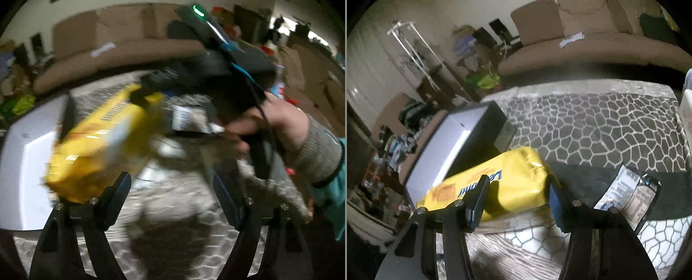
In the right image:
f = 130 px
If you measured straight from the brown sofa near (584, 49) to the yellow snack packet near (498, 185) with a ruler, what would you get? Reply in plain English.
About 92.4cm.

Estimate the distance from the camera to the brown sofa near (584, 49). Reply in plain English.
I'd say 61.0cm.

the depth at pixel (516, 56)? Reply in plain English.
The depth is 106.4cm.

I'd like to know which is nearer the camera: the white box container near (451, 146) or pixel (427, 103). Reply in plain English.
The white box container near (451, 146), by the look of it.

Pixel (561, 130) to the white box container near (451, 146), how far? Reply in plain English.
Looks like 42.4cm.

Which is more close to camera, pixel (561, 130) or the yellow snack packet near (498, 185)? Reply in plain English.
The yellow snack packet near (498, 185), I think.

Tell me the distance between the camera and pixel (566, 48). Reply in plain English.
About 70.5cm from the camera.

